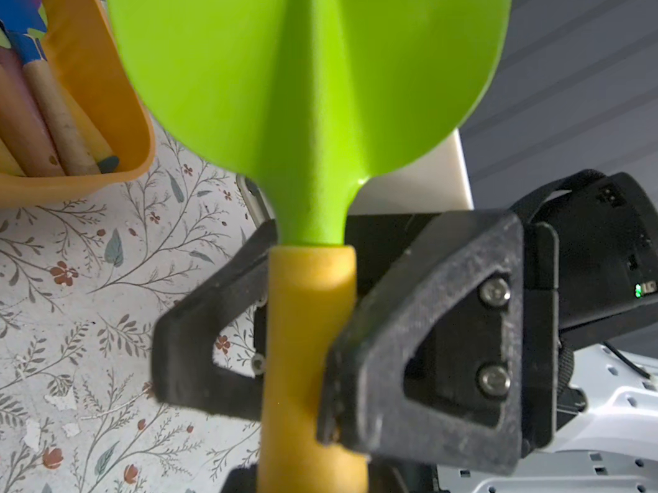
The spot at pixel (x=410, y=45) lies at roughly 80 millimetres from the camera.
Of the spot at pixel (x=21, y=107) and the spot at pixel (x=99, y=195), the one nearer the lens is the spot at pixel (x=21, y=107).
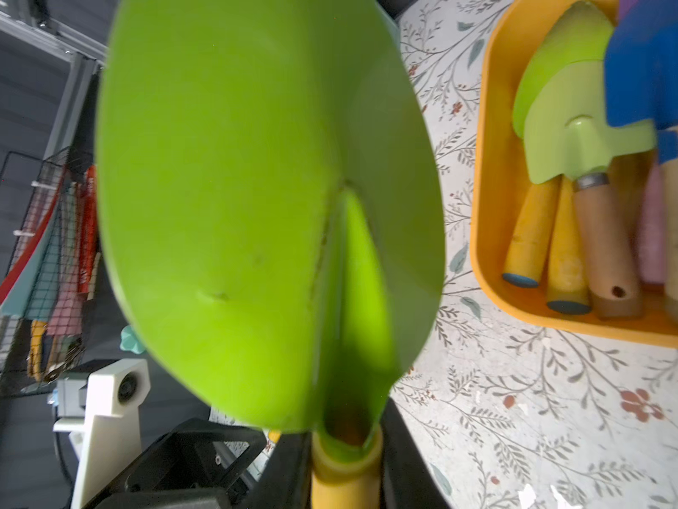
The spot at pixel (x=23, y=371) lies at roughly 488 millimetres from the camera.
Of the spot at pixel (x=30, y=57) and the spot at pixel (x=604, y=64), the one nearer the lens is the spot at pixel (x=604, y=64).
